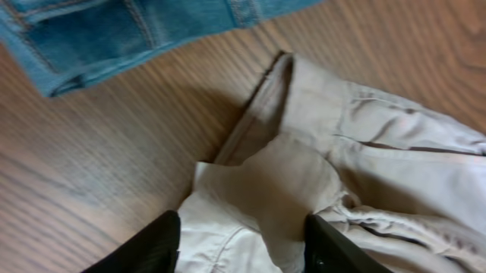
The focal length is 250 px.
Input: What's the horizontal offset of the beige cloth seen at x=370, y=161 from the tool tip in this view, in cm? Positive means right.
Output: +8.9
